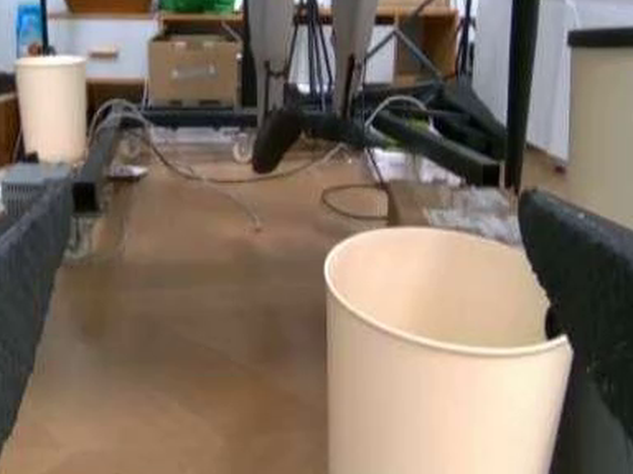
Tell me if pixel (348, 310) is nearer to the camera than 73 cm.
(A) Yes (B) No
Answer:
A
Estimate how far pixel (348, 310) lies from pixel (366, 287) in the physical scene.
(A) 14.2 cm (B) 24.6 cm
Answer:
A
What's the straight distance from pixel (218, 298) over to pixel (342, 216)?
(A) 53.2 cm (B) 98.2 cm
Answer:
A
